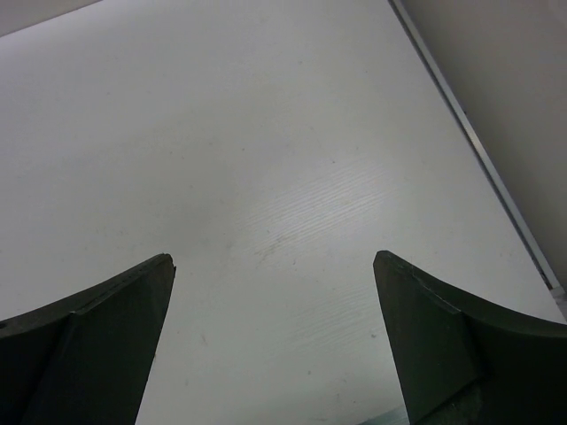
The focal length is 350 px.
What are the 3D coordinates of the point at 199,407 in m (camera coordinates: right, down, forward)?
(-0.102, 0.231, 0.415)

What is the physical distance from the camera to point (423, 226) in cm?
44.7

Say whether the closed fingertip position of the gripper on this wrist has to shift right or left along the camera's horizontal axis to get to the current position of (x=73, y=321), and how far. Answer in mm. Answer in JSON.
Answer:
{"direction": "left", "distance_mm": 44}

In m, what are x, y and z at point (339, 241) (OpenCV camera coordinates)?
(0.070, 0.033, 0.448)

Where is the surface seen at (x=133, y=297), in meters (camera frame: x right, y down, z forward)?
(-0.048, 0.026, 0.111)

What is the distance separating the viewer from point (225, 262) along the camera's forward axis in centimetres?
45.0

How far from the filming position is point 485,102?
46.3 cm

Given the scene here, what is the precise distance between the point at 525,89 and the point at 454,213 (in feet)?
0.53

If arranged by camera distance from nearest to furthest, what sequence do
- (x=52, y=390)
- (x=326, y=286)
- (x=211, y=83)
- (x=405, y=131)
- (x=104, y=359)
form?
(x=52, y=390)
(x=104, y=359)
(x=326, y=286)
(x=405, y=131)
(x=211, y=83)

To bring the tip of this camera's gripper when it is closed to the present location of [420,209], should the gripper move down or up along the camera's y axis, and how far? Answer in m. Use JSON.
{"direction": "up", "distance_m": 0.027}

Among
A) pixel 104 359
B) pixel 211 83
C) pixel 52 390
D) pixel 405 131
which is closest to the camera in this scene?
pixel 52 390

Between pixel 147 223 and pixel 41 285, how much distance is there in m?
0.16

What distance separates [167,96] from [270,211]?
0.754 ft

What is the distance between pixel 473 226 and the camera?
17.46 inches

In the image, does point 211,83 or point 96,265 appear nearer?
point 96,265

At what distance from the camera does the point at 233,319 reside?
0.43 meters

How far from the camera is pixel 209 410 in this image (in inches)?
16.30

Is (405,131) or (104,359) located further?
(405,131)

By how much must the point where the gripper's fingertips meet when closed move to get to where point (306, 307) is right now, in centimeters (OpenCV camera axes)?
(3.1, 9.5, 28.4)

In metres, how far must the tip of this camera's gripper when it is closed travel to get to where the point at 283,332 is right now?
0.31

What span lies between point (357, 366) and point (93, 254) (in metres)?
0.37

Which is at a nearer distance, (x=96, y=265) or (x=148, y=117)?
(x=96, y=265)

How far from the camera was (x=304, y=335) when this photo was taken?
16.81 inches

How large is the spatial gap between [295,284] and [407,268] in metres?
0.33

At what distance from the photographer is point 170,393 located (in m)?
0.42

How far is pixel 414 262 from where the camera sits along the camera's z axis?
0.44 m

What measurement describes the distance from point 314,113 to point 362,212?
0.15m
